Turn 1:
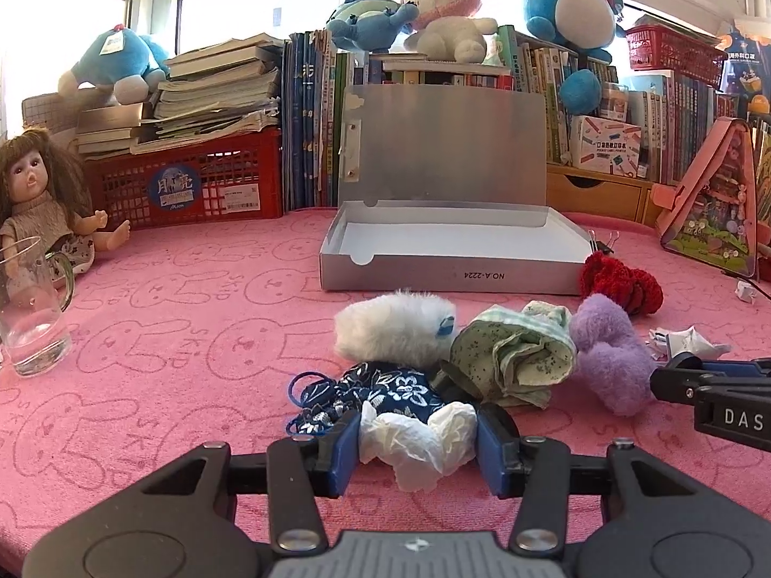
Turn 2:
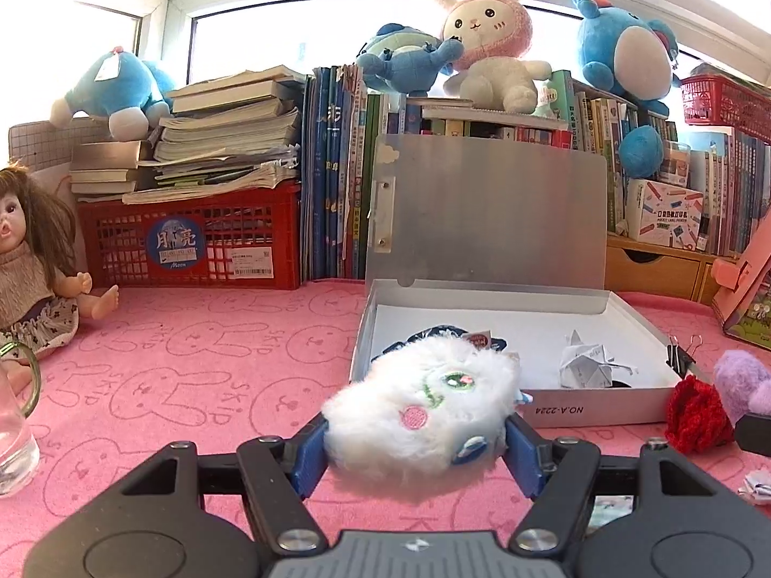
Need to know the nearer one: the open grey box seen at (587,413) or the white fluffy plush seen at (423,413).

the white fluffy plush

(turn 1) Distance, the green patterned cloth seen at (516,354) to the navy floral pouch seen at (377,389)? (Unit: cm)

approx. 7.7 centimetres

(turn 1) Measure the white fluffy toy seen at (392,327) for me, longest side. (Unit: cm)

approx. 6.9 centimetres

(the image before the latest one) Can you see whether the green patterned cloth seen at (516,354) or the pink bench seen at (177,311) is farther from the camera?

the pink bench

